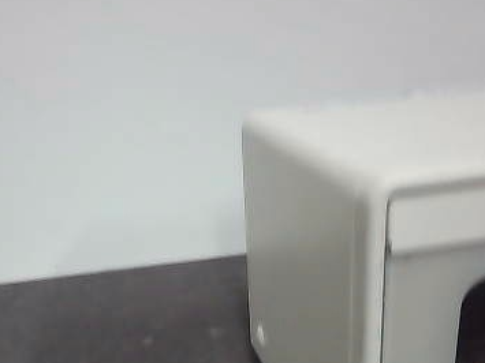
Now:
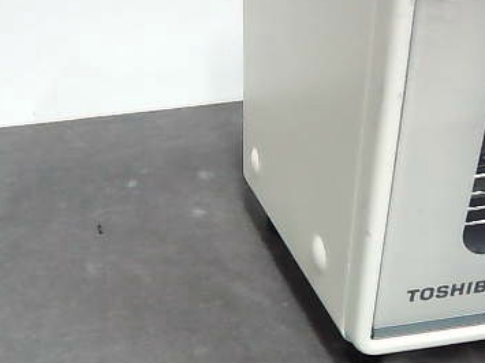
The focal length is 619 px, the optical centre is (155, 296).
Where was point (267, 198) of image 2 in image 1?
out of view
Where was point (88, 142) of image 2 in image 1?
[106, 296]
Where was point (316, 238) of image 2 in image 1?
out of view
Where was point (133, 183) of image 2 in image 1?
[149, 340]
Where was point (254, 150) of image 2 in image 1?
[259, 327]
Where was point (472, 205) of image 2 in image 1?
out of view
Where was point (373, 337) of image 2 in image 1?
out of view
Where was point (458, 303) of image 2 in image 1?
out of view
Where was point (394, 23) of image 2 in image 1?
[369, 276]
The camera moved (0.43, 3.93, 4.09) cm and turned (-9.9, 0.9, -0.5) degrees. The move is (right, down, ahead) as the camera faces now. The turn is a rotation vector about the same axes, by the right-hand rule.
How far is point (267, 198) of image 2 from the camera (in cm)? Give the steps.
In image 1: out of view, so can't triangulate
Depth by eye ≈ 38.6 cm
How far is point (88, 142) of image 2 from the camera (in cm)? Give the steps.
In image 1: (106, 296)
Lens distortion: small
With the camera's turn undone = (106, 296) rotated by (9.9, -0.9, 0.5) degrees = (96, 187)
Parallax in y = 187 - 142 = 45 px
Pixels from centre = 187 - 296 = -109 px
Depth = (focal length · move down - pixels from centre · move ahead) / parallax = (619 · 3.93 - (-109) · 4.09) / 45 = (2432.67 - (-445.81)) / 45 = 2878.48 / 45 = 64.0 cm
